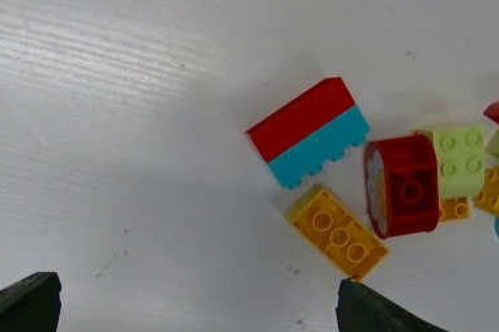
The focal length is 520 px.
How far does the camera sit from the blue brick @ (304, 160)? (in cm)
Answer:
31.0 centimetres.
Left of the end effector or right of it, where's the lime green studded brick @ (459, 144)?
Answer:
Right.
tcp to the yellow brick @ (318, 216) along the approach axis, how far
(in cm)
Answer:
13.8 centimetres.
how far do the fingers have to go forward to get to the lime green studded brick @ (459, 144)
(in cm)
Answer:
15.3 centimetres.
Is the blue brick @ (304, 160) left or right of the robot hand?
Answer:
Right.
